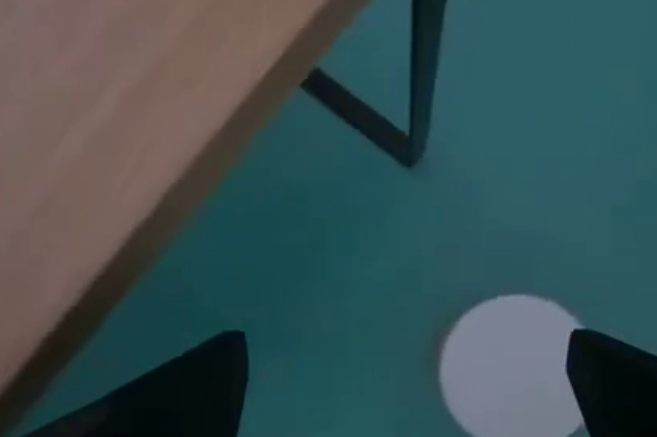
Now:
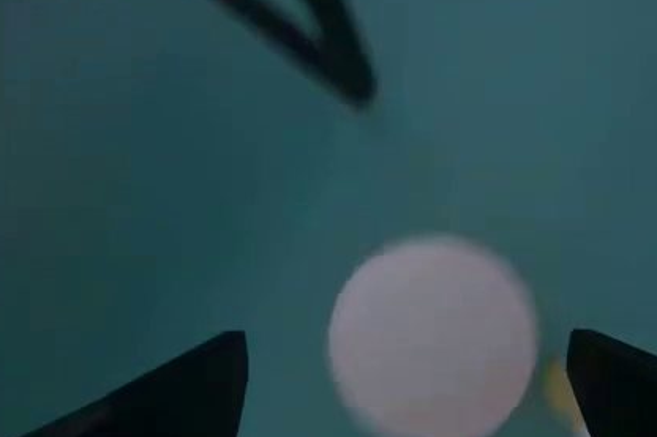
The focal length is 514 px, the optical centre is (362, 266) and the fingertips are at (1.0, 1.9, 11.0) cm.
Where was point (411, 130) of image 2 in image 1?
[463, 188]
